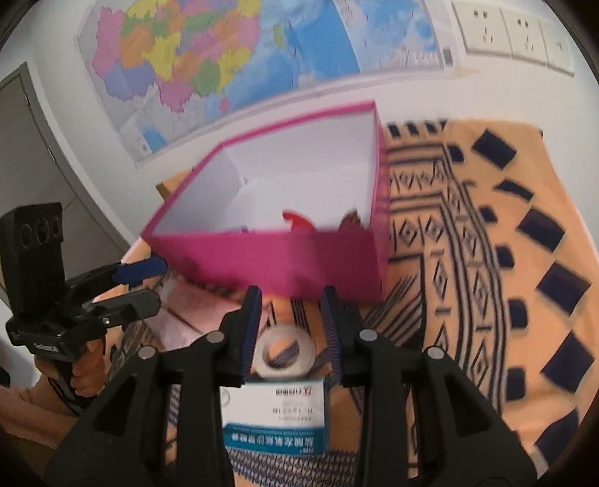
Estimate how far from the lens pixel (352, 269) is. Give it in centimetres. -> 16.2 cm
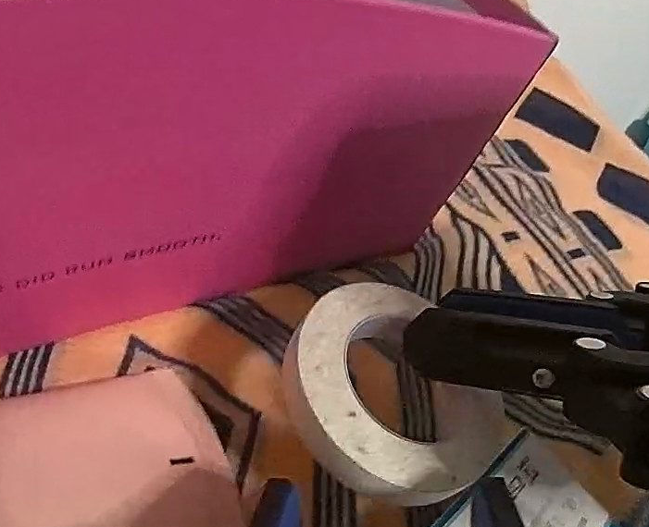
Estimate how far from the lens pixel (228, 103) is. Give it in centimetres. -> 12.3 cm
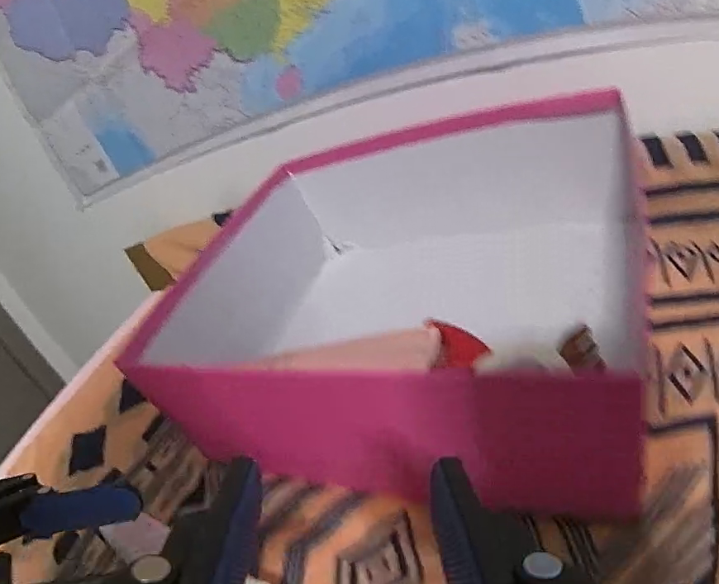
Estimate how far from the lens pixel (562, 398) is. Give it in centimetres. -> 15.2 cm
